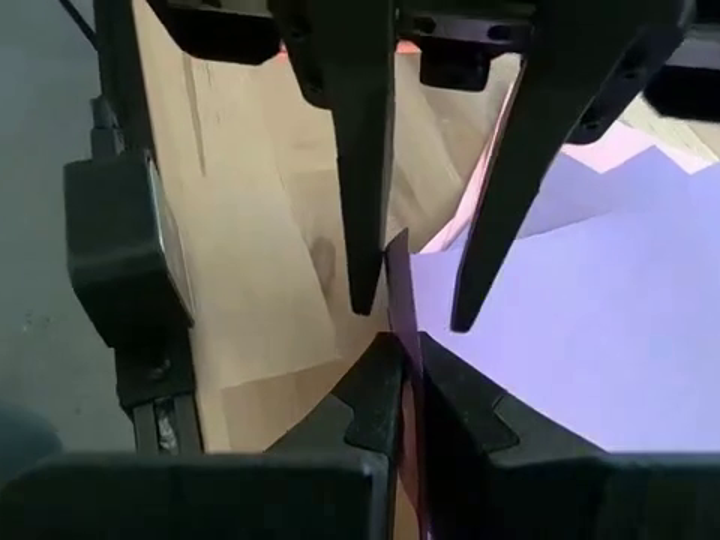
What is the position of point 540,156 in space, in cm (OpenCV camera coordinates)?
(3.9, -2.4, 10.5)

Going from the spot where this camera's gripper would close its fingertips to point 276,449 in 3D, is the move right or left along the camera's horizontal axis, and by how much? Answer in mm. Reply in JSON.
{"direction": "left", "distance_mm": 21}

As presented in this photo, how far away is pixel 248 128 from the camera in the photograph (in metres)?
0.239

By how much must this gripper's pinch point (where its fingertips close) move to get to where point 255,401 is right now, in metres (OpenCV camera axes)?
(-0.047, 0.027, 0.060)

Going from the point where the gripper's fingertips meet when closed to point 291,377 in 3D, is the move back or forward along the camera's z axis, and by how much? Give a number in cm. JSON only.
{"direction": "forward", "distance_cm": 6.7}

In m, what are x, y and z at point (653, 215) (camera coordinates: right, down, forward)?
(0.153, -0.028, 0.252)

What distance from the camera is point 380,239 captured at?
110 mm

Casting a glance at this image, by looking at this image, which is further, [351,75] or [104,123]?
[104,123]

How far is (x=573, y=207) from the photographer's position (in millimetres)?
246

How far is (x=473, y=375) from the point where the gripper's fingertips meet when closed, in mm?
29

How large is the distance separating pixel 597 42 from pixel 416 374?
7.8cm

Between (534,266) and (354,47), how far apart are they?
5.71 inches

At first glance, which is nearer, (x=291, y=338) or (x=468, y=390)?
(x=468, y=390)

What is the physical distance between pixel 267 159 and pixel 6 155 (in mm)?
1135

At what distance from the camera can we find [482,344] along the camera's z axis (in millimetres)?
192

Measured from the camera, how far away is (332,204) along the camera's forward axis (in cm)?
22.2

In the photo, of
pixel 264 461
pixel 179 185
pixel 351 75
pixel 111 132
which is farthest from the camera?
pixel 179 185

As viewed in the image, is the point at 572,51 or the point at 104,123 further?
the point at 104,123

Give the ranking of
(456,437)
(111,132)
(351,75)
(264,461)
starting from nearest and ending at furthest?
(264,461) < (456,437) < (351,75) < (111,132)

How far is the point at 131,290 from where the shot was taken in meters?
0.137

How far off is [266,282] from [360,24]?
0.370 ft

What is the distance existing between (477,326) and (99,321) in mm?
136

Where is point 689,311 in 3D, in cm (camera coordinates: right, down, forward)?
(15.1, 1.9, 22.1)

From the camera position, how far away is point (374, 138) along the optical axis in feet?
0.359

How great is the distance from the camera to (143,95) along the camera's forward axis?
0.238 metres

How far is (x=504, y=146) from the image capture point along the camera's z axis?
106mm

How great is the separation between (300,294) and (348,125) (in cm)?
9.7
